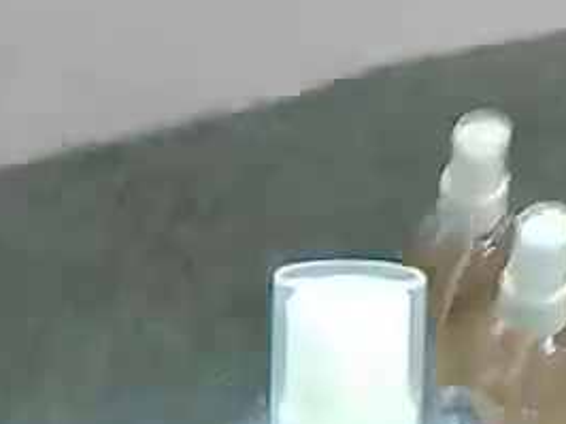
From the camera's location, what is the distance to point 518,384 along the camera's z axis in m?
0.41

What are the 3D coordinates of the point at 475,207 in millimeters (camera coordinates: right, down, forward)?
(65, -1, 328)

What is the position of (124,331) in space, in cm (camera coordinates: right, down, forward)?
(-7.7, 5.7, 46.2)

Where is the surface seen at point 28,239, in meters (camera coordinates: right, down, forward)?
(-0.134, 0.015, 0.512)

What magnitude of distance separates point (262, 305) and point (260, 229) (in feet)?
0.16

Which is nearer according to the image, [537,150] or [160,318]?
[160,318]

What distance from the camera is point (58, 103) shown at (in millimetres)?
523

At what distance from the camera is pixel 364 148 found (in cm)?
52.5

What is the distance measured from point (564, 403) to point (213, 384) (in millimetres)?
155

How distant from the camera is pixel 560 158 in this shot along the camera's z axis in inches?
19.69

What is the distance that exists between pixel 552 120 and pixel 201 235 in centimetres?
19.7

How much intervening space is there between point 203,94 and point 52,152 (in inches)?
3.55

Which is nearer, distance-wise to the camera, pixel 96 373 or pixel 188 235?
pixel 96 373

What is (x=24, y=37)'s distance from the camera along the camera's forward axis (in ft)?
1.62

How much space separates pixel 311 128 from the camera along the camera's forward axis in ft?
1.77

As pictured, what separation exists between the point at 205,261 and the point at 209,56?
0.11 meters

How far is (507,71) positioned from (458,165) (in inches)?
9.64

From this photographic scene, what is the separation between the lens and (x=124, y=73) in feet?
1.70

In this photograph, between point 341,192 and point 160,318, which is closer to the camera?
point 160,318

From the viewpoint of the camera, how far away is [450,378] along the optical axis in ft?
1.38

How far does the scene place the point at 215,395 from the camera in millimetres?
430
